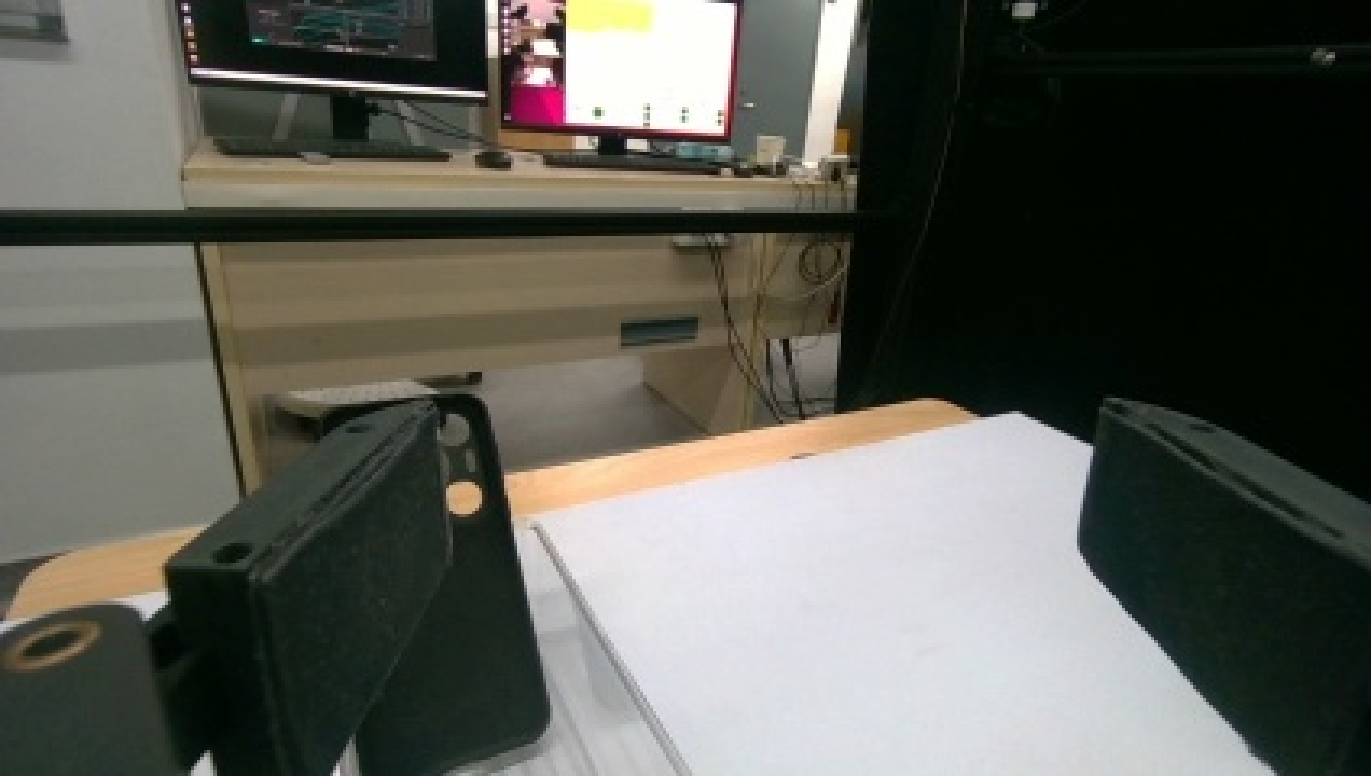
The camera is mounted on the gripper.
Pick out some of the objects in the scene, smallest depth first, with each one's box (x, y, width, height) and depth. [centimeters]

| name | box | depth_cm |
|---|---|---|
| black phone case | [356, 394, 194, 382] | 30.5 |
| wooden desk | [10, 401, 963, 217] | 42.0 |
| wooden desk | [184, 146, 666, 345] | 131.5 |
| black keyboard | [213, 136, 240, 26] | 136.0 |
| computer monitor | [175, 0, 313, 139] | 153.1 |
| black keyboard | [543, 152, 178, 23] | 164.7 |
| computer monitor | [498, 0, 246, 155] | 176.9 |

